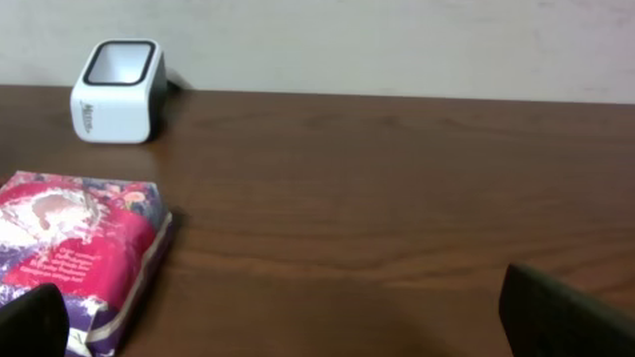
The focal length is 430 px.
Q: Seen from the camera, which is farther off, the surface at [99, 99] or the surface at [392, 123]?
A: the surface at [392, 123]
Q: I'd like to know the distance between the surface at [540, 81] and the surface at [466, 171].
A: 24.0 centimeters
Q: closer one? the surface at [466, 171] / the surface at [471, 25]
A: the surface at [466, 171]
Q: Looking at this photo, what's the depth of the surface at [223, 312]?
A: 29.5 centimeters
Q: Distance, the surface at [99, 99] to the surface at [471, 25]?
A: 45.9 centimeters
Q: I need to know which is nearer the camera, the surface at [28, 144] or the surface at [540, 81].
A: the surface at [28, 144]
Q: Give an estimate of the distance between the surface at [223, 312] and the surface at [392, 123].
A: 33.4 centimeters
